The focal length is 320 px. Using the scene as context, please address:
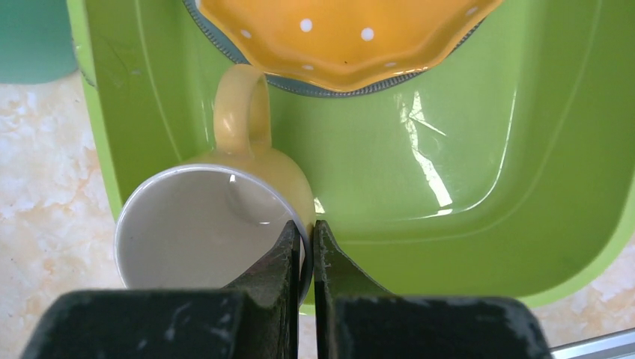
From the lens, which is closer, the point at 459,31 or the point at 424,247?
the point at 459,31

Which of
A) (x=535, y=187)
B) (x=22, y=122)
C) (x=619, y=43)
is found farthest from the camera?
(x=22, y=122)

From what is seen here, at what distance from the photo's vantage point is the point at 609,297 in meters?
0.246

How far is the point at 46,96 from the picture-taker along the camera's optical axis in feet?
0.833

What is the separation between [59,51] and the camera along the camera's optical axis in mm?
230

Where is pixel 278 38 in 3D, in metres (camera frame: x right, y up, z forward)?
(-0.024, 0.087, 0.196)

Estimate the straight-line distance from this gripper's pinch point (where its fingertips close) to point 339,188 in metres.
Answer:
0.100

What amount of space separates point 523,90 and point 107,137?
258mm

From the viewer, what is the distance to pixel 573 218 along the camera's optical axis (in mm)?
177

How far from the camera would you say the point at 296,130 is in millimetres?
239

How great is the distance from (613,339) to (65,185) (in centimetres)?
46.0

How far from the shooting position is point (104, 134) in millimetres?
171

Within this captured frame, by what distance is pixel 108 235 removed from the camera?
275mm

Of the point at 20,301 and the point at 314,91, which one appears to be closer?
the point at 314,91

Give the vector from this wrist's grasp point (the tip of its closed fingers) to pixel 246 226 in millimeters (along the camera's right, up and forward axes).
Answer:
(-38, -6, 44)

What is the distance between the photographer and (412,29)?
0.618ft

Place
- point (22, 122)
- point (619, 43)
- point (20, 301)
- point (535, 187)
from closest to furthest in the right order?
point (619, 43)
point (535, 187)
point (22, 122)
point (20, 301)

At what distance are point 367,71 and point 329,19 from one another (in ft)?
0.128

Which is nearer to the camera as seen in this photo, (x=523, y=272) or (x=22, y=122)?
(x=523, y=272)

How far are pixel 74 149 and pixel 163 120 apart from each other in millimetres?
109

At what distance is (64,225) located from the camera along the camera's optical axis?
27.7 cm

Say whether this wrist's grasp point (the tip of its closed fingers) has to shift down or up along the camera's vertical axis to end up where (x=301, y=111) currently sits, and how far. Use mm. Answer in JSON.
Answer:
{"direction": "up", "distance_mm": 71}

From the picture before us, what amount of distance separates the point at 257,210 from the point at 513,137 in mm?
181

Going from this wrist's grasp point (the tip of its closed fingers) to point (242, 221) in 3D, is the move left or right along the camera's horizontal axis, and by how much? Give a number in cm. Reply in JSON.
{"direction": "left", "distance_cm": 4.0}

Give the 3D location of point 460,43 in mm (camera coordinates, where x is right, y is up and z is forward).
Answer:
(87, 85, 196)

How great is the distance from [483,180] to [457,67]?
82 millimetres

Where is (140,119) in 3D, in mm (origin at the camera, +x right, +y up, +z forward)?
(-107, 38, 194)
